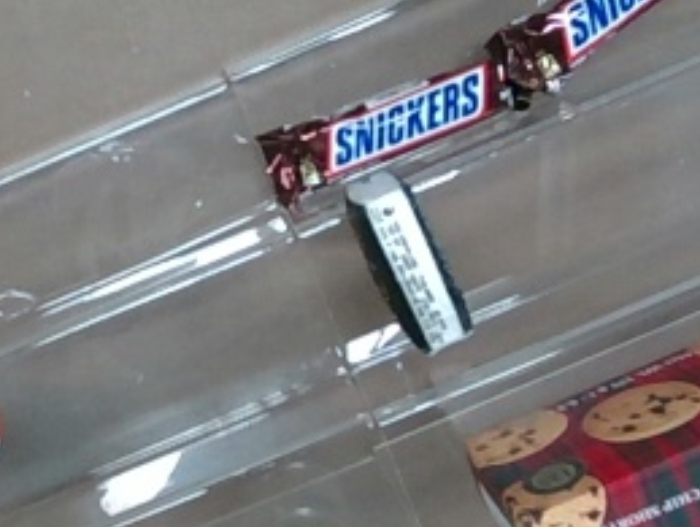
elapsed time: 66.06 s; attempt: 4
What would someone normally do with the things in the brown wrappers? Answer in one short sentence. They are normally eaten as a sweet snack.
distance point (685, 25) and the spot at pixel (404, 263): It's about 23.1cm.
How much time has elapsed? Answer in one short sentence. The elapsed time is 66.06 s.
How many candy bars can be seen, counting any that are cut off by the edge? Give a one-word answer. Two
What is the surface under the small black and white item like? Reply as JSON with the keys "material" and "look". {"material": "clear plastic", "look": "shiny and see-through, with raised ridges"}
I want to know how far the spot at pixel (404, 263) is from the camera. I'd say 46.9cm.
